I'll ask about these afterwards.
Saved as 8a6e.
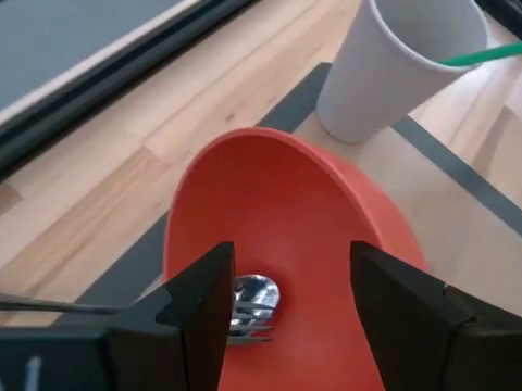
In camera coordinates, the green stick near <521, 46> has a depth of 17.3 centimeters.
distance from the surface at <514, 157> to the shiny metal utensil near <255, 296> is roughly 30.2 centimeters
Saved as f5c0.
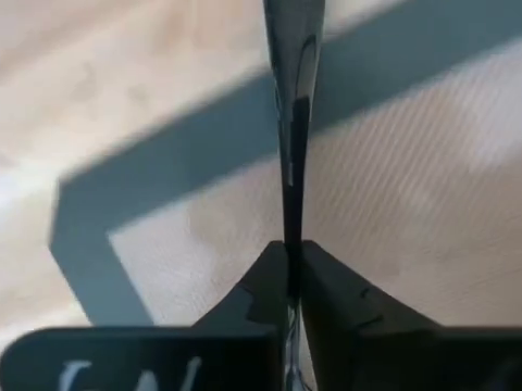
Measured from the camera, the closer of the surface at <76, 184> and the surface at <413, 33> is the surface at <413, 33>.
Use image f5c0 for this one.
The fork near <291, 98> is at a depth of 9.9 centimeters.
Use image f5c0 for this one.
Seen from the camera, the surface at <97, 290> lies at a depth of 13.7 centimeters.
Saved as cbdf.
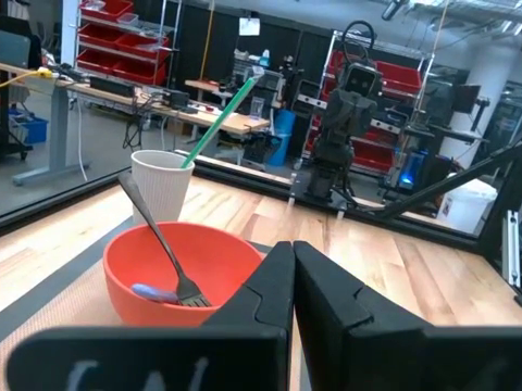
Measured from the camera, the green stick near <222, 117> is 43.3 centimeters away.
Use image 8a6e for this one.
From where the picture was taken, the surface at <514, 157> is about 33.8 centimeters away.
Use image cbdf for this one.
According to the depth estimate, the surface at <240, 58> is 444.3 centimeters from the camera.
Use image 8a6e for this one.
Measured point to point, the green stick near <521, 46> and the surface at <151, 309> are 20.7 centimeters apart.
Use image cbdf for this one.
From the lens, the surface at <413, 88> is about 388.1 centimeters away.
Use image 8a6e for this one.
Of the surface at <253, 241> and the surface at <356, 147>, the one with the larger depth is the surface at <356, 147>.
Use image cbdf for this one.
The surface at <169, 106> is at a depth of 208.9 centimeters.
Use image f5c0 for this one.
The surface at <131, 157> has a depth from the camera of 12.2 centimeters.
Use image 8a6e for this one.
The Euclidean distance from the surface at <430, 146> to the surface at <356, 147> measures 7.6 centimeters.
